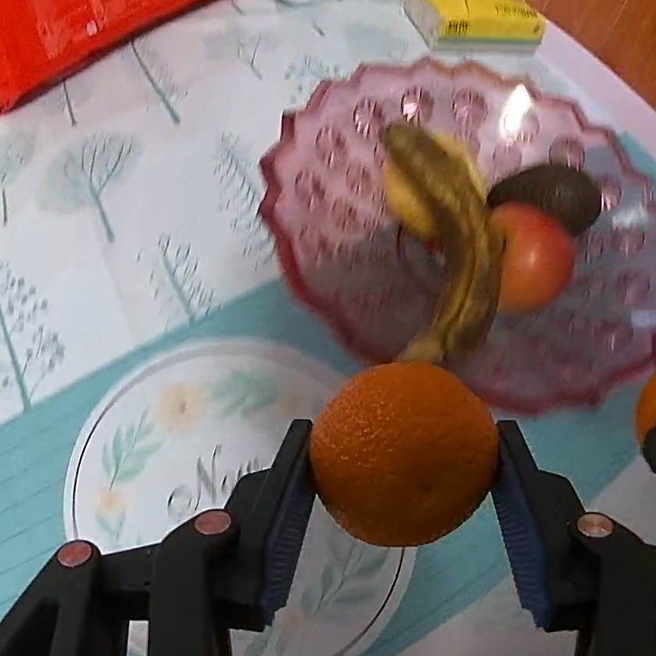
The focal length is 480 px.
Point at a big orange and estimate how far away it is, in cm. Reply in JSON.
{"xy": [406, 444], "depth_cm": 9.5}
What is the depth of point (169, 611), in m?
0.053
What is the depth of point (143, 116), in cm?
34.8
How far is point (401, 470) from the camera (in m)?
0.093
